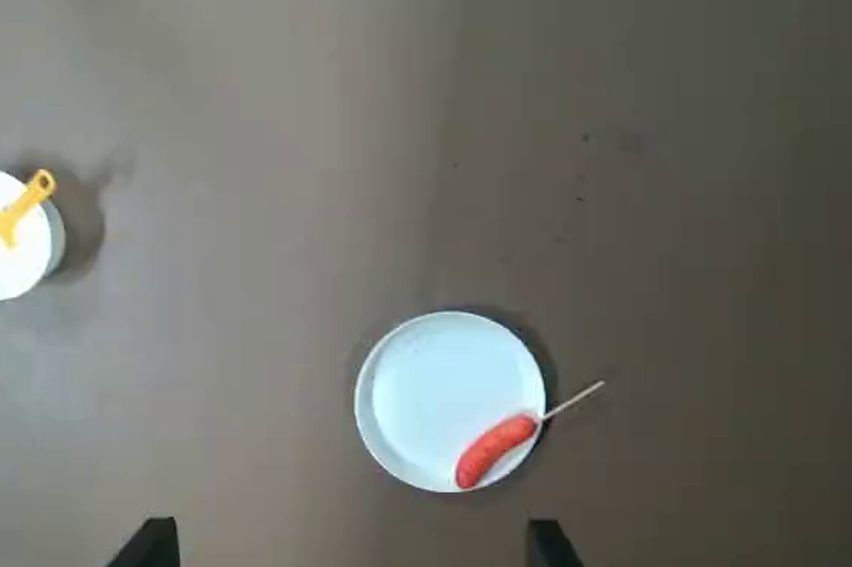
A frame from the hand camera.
**Question:** In which direction and by how much should the end effector translate sideways to align with the plate near (433, 386) (centimeters)?
**Answer:** Approximately 5.0 centimeters right.

**Question:** Along the tool's pointing axis, how far past the tip is the plate near (433, 386) (centimeters)?
**Answer:** About 41.9 centimeters along the axis.

